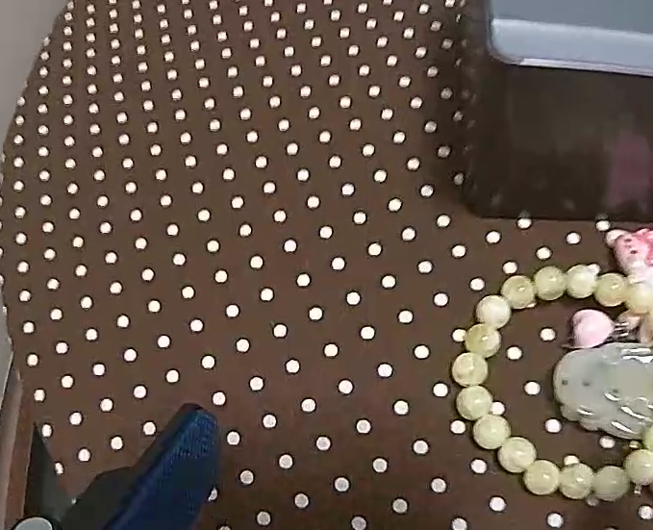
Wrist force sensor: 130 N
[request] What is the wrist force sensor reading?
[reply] 130 N
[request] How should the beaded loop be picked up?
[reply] Lift it gently by the beads, without tugging on the string or the charms.
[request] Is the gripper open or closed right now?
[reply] I can't tell for sure, because only one side of the gripper is clearly in view.
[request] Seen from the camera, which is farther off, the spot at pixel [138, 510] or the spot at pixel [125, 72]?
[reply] The spot at pixel [125, 72]
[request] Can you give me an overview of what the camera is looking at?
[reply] The camera looks down at a brown surface covered in white polka dots. On the right there is a loop of pale yellow-green beads with a carved, pale green stone-like piece and small pink charms, and a dark object with a grey top sits in the upper right corner. Part of a dark blue and black gripper shows at the lower left.
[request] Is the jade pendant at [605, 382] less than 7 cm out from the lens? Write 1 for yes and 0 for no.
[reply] 0
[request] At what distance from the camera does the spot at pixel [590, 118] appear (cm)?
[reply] Approximately 13.7 cm
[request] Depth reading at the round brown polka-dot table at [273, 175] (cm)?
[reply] Approximately 20.3 cm
